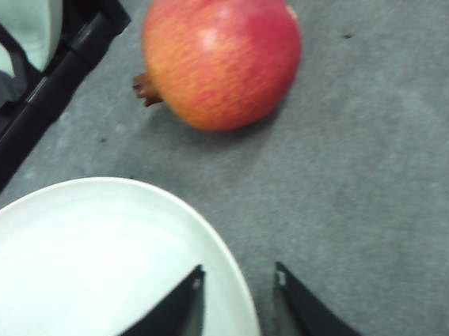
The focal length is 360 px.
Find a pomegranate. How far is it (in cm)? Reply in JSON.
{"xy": [222, 57], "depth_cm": 15.6}
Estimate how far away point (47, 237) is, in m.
0.207
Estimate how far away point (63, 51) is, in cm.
26.2
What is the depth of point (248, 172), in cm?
19.6
